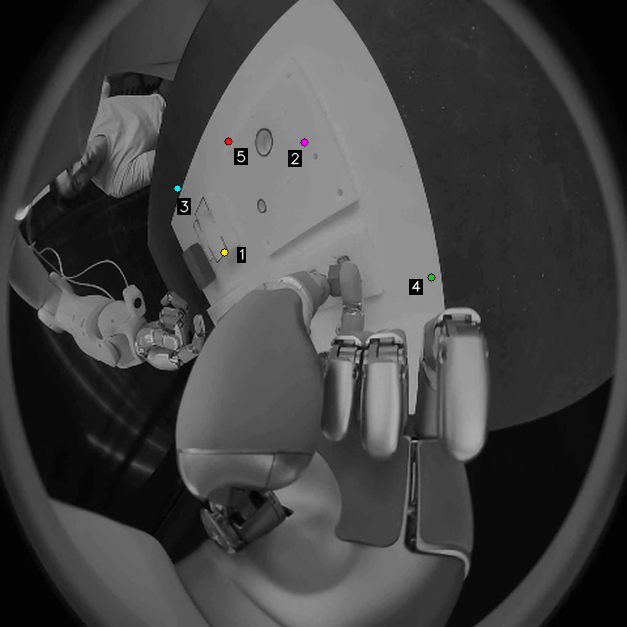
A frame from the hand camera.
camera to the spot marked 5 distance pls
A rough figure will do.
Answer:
145 mm, roughly.
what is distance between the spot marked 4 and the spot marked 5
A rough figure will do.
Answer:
I get 231 mm.
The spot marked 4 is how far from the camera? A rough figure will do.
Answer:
I'd say 126 mm.
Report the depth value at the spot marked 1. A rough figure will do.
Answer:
Somewhere near 198 mm.
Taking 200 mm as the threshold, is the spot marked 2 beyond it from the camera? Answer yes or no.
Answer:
no
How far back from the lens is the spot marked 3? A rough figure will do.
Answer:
About 228 mm from the camera.
